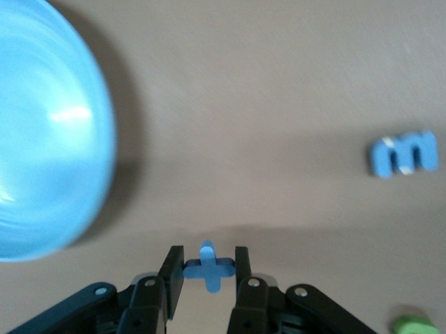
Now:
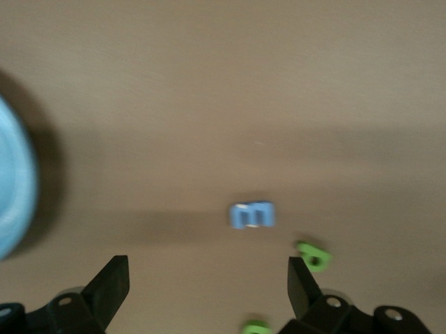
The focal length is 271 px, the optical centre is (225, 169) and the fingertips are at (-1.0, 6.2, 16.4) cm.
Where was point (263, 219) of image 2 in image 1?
[421, 160]
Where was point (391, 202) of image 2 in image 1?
out of view
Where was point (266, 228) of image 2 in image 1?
[426, 173]
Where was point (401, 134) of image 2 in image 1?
out of view
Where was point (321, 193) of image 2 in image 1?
out of view
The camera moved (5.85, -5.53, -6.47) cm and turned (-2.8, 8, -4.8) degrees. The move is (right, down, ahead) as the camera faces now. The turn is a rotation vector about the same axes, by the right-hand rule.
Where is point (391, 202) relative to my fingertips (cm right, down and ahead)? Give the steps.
Same point in image 1: out of view, so can't triangulate
Depth ≈ 25.5 cm
Right of the camera ≈ 15.8 cm
Down from the camera ≈ 3.1 cm
From the fingertips = (right, down, depth) − fingertips = (15.8, 3.1, 25.5) − (-1.0, 6.2, 16.4) = (16.8, -3.1, 9.1) cm
Between the fingers? no
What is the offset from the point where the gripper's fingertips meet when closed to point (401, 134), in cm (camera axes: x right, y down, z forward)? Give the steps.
Same point in image 1: out of view, so can't triangulate
Depth ≈ 24.1 cm
Right of the camera ≈ 15.8 cm
Down from the camera ≈ -3.2 cm
From the fingertips = (right, down, depth) − fingertips = (15.8, -3.2, 24.1) − (-1.0, 6.2, 16.4) = (16.8, -9.4, 7.7) cm
Between the fingers? no
